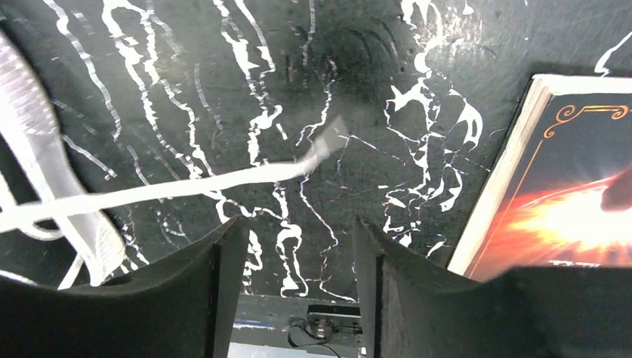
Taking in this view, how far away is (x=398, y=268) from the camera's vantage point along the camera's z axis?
8.2cm

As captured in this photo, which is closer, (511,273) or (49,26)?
(511,273)

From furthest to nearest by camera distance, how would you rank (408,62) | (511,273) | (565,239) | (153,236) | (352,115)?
(153,236) → (565,239) → (352,115) → (408,62) → (511,273)

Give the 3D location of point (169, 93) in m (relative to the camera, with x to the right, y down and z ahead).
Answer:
(-0.087, -0.051, 0.193)

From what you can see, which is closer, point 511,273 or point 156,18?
point 511,273

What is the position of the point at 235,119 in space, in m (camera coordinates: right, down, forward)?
(-0.049, -0.036, 0.199)

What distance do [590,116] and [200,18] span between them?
0.629 feet

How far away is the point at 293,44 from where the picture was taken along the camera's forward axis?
0.164 metres

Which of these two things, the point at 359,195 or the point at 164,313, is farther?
the point at 359,195

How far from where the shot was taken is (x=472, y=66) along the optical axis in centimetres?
15.8

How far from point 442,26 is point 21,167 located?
0.272 metres

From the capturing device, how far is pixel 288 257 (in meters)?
0.283

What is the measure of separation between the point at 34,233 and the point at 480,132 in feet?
0.974

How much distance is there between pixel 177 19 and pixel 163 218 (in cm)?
16.8

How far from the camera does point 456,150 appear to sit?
0.619 ft

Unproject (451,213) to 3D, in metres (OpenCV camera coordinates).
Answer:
(0.092, 0.023, 0.221)

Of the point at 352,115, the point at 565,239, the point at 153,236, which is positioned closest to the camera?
the point at 352,115

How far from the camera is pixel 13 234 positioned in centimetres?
21.7

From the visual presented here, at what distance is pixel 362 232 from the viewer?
0.120m

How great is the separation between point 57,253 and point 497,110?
0.311 meters

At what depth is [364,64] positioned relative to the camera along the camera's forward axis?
0.165 m

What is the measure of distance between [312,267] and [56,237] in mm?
198

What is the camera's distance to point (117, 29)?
17.3 centimetres
